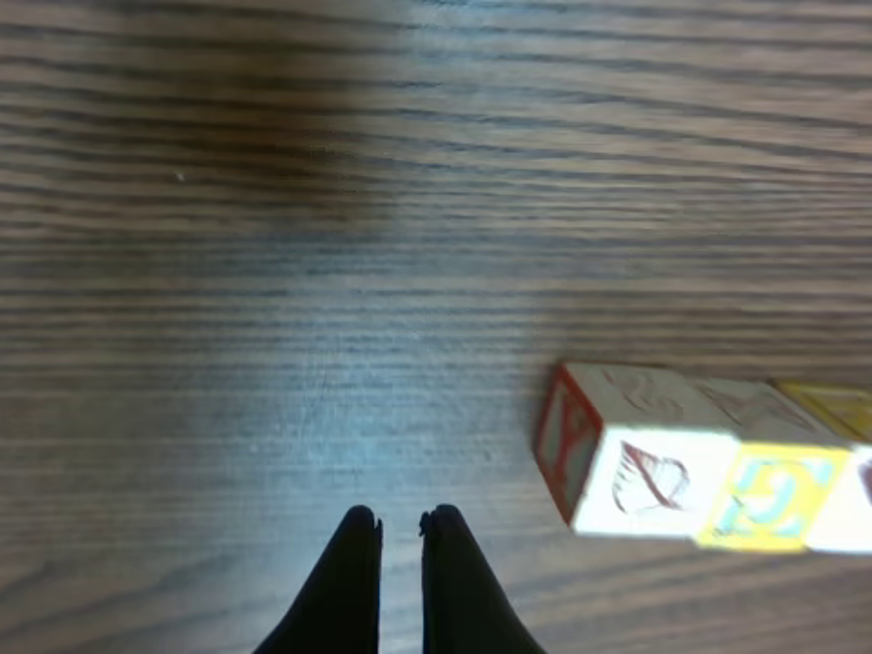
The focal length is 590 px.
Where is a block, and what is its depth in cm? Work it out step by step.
Location: (636, 444)
Endpoints: (534, 445), (732, 456)
Size in the image = √((732 - 534)² + (456 - 445)²) = 198 px
True size ≈ 4.5 cm
Depth = focal length · true size / size in the image = 590 · 4.5 / 198 = 13.4 cm
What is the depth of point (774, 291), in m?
0.145
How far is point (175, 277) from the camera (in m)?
0.129
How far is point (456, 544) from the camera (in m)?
0.078
